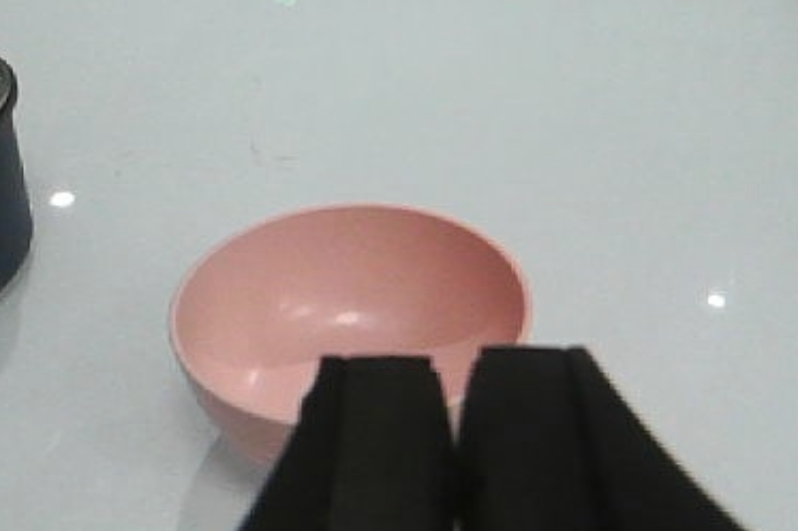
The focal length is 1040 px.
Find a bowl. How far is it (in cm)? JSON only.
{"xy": [362, 279], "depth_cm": 45.2}
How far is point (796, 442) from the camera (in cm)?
40.9
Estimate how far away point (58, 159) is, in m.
0.60
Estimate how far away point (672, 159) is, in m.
0.60
